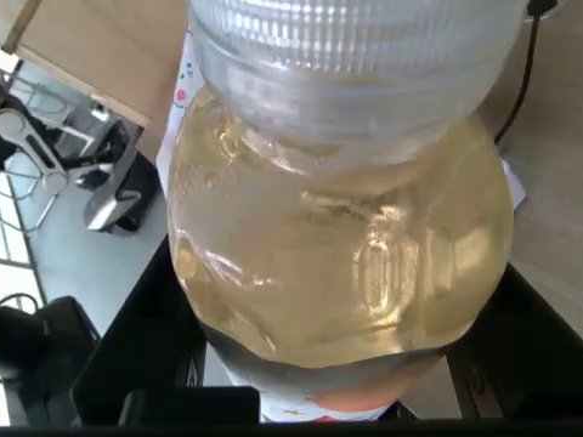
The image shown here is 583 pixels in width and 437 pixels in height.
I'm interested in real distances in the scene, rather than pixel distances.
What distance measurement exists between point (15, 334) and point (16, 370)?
5.7 centimetres

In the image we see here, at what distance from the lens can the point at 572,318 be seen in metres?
0.303

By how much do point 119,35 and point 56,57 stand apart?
11.8 cm

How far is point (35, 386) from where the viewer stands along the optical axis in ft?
1.900

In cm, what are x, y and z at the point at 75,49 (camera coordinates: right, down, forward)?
(-38.8, -30.6, 68.6)

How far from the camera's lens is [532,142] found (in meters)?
0.363

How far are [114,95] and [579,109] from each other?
748 mm

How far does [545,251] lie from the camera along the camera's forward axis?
328 millimetres

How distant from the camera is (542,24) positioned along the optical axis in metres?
0.397

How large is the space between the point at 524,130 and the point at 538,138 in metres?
0.016

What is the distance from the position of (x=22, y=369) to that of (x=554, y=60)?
0.798 m

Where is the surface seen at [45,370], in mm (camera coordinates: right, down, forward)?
(-379, 235, 588)

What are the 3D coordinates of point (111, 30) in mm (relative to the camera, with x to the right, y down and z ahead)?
(-331, -345, 702)

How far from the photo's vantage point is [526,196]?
35.0 centimetres

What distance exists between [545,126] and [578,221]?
0.095 metres

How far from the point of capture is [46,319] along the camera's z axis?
0.633 m

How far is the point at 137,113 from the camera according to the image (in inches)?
31.69

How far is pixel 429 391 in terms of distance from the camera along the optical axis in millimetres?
341
